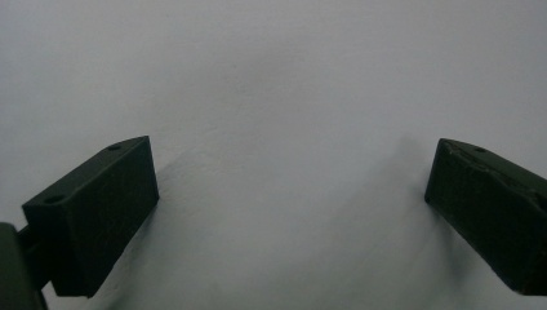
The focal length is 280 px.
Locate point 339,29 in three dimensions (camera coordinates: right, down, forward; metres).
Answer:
(0.031, -0.059, 0.131)

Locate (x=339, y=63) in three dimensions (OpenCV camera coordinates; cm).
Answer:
(2.9, -4.0, 12.2)

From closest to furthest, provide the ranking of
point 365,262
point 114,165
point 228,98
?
point 114,165 → point 365,262 → point 228,98

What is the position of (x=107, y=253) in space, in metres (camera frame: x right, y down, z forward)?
(-0.039, 0.023, 0.065)

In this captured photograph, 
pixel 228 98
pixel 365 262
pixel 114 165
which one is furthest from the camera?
pixel 228 98

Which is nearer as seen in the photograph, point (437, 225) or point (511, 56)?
point (437, 225)

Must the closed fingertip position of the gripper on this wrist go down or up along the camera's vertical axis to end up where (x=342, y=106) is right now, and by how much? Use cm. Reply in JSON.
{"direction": "up", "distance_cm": 2.2}

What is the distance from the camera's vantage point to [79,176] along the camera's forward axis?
6.3 centimetres

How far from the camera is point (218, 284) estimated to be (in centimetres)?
8.5

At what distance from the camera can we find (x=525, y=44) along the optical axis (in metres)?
0.128

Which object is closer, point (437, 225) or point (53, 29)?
point (437, 225)

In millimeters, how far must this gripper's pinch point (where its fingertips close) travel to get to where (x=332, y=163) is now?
15

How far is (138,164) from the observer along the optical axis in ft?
0.252

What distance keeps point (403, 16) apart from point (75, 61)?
0.151 meters

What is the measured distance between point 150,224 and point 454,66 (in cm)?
14.0

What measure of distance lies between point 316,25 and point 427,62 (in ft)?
0.173

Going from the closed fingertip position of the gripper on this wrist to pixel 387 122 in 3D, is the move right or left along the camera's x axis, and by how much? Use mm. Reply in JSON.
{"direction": "right", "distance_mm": 35}

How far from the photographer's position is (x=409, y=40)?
12.9 centimetres

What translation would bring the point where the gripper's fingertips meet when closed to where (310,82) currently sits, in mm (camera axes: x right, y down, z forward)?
(6, -33, 6)

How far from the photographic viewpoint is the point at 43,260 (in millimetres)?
56

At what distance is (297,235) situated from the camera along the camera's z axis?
9.2cm

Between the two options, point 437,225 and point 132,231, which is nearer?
point 132,231

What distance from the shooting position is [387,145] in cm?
10.7

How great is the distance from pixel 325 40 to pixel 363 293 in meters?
0.104

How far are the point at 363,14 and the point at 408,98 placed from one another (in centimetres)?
5.0

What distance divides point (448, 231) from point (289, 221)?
0.054m

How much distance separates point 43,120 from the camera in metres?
0.107
